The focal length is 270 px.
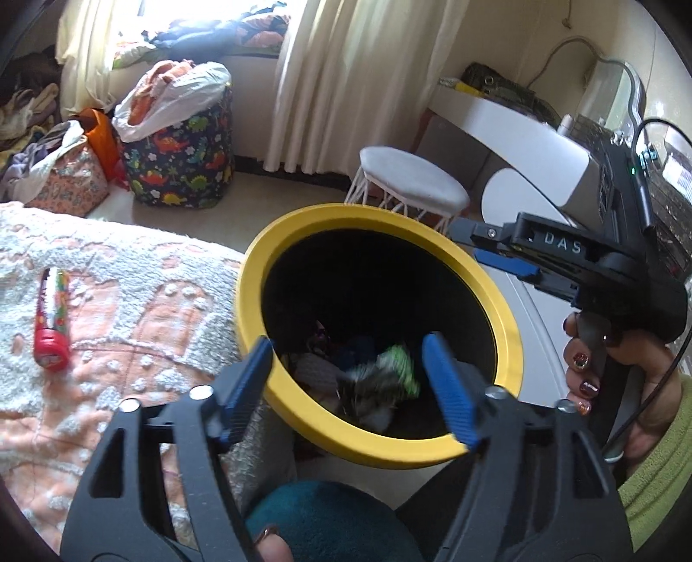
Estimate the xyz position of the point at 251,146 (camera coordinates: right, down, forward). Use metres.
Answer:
(-0.463, -0.638, 1.151)

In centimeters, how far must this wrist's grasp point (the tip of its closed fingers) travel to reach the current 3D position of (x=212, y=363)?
10.7

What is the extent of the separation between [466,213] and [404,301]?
1.846 ft

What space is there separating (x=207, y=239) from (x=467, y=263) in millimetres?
923

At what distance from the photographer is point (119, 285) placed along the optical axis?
17.0cm

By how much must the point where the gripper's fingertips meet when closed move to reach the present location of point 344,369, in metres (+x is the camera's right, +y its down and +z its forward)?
(-0.001, 0.097, 0.228)

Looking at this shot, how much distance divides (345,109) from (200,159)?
2.134ft

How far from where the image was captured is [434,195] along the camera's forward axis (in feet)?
2.077

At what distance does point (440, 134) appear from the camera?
1110mm

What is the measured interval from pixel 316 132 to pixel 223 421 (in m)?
1.194

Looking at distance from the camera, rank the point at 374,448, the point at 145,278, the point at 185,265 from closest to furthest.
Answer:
the point at 374,448, the point at 145,278, the point at 185,265

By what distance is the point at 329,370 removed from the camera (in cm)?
33.3

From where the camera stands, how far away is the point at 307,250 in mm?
271

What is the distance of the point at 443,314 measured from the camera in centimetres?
31.4

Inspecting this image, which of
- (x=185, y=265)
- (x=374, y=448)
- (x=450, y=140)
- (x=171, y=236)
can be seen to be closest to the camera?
(x=374, y=448)

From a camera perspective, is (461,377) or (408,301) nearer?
(461,377)

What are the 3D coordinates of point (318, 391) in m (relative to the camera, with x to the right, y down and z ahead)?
(-0.034, 0.150, 0.322)

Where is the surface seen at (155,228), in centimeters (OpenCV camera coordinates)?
(-76.7, -19.1, 86.8)

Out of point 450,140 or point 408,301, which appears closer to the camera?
point 408,301

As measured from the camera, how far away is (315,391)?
321 mm

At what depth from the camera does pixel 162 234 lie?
0.767ft

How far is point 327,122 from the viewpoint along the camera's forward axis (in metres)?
1.031

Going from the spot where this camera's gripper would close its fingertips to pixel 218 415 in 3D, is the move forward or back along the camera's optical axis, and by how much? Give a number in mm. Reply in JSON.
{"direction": "back", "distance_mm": 64}

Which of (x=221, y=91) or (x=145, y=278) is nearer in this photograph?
(x=145, y=278)

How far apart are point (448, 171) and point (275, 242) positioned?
4.271ft

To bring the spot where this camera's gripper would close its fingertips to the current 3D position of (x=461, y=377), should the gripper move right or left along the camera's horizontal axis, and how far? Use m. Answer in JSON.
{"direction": "right", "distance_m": 0.040}

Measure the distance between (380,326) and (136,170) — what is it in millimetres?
1100
